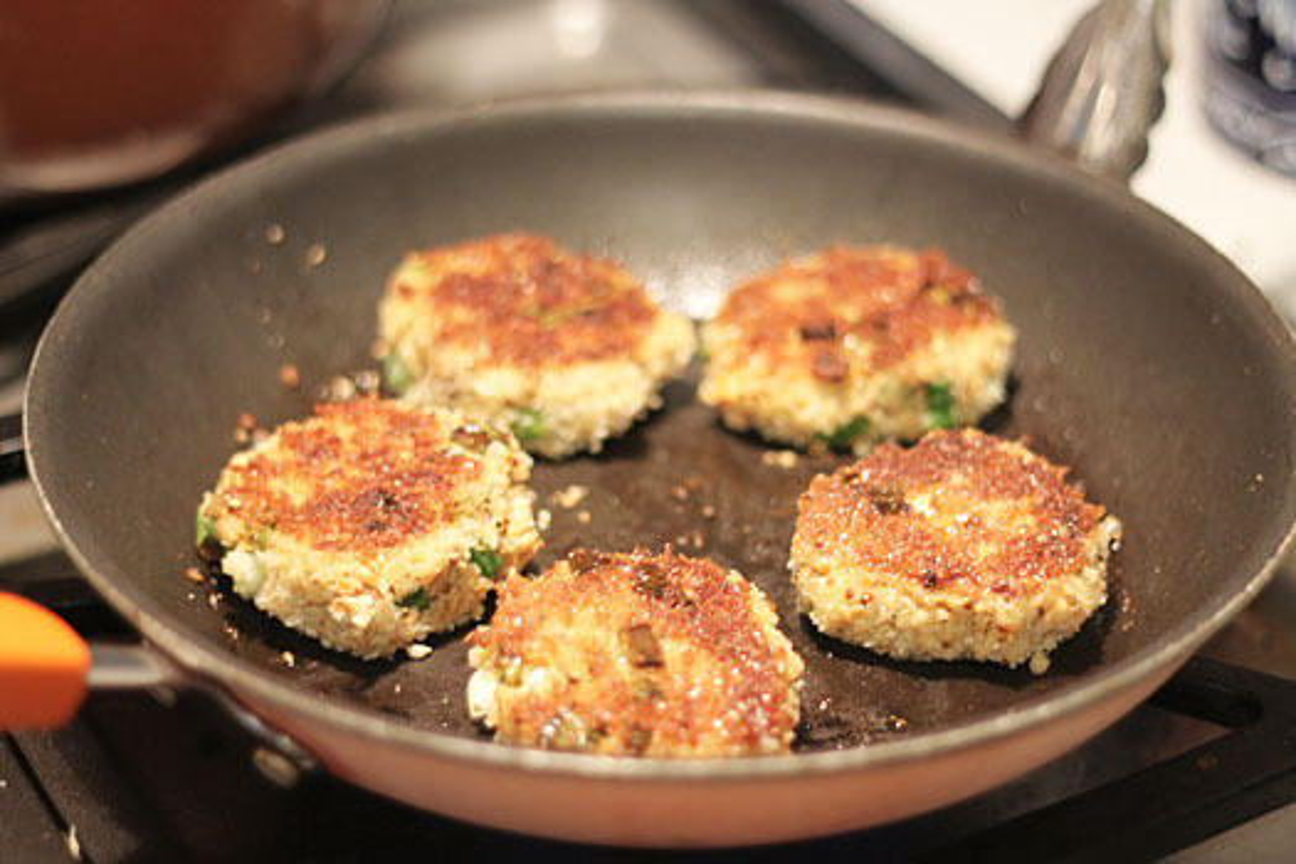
Q: Compute the real length of the browned patty near (638,660). No need to be exact.
A: I'd say 7 centimetres.
Q: Determine the physical width of the salmon cake near (371,522). No need to be exact.
A: Close to 8 centimetres.
